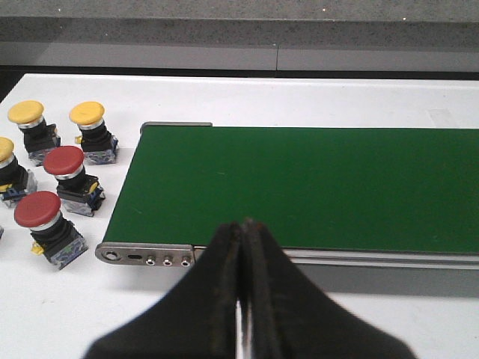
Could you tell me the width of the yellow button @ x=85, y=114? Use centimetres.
3.6 cm
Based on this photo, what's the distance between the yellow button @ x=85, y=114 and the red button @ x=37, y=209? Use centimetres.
13.1 cm
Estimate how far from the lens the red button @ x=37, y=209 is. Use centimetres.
32.0 cm
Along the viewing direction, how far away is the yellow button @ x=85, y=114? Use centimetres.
41.1 cm
